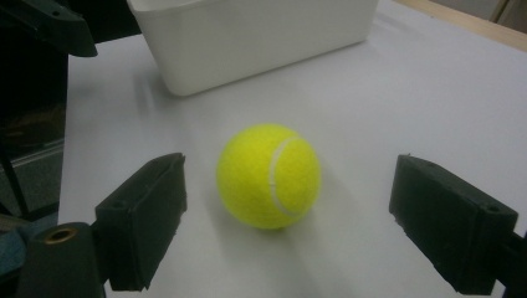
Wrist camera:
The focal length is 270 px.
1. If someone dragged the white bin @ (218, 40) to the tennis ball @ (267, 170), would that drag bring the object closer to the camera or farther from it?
closer
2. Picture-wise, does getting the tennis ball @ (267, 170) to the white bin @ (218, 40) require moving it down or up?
up
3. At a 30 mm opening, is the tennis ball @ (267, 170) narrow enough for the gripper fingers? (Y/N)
N
